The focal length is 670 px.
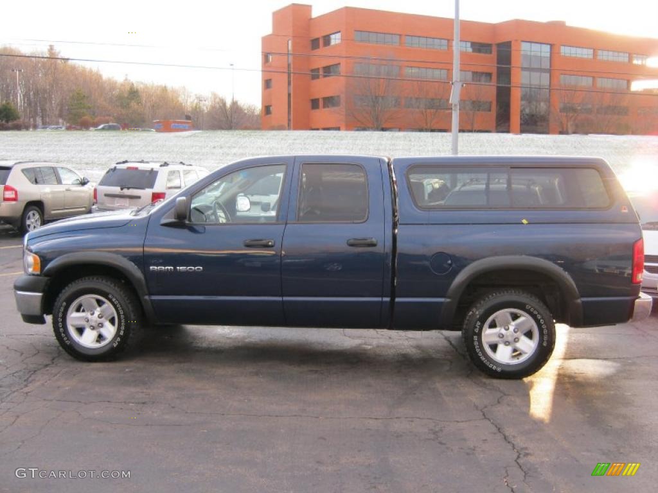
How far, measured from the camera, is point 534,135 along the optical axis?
49.8 m

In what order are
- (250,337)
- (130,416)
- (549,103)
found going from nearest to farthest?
(130,416), (250,337), (549,103)

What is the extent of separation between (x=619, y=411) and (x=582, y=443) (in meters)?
0.81

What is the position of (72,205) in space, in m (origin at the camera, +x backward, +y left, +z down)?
(-16.86, 6.41, -1.04)

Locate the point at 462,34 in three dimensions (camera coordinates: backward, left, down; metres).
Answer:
(-72.19, -14.37, -22.77)

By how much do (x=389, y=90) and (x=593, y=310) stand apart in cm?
5780

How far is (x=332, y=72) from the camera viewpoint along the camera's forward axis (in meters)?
71.5

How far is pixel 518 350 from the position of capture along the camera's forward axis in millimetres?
5809

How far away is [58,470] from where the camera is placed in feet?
13.1

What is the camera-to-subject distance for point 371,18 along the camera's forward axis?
227 ft

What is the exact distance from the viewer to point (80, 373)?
5.87 m

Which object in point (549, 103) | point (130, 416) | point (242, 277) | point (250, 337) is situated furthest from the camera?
point (549, 103)

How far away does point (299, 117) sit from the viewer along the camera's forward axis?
77.9 m

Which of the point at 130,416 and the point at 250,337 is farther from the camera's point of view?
the point at 250,337

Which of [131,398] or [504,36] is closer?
[131,398]

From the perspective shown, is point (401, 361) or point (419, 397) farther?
point (401, 361)

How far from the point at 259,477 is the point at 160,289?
2.46 m

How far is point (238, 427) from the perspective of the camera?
15.5 feet

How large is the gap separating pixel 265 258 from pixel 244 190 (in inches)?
27.0

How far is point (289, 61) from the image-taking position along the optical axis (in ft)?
252

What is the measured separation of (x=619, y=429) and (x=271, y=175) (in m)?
3.46

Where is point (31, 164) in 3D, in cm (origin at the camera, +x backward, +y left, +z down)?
(-1586, 702, -195)

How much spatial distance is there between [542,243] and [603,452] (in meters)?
1.85
